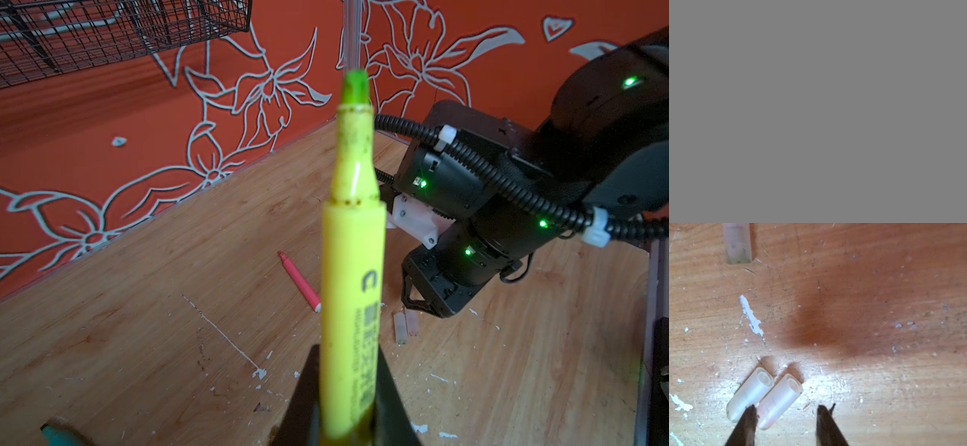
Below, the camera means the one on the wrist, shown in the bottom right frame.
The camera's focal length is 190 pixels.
### the depth at the spot at pixel (885, 405)? Roughly is fine.
Approx. 14 centimeters

### How far does the camera sit from the inner cap at (781, 398)? Roughly is fine.
Approx. 13 centimeters

### What's the distance to the outer cap at (749, 393) from the camera position? Roughly is fine.
Approx. 12 centimeters

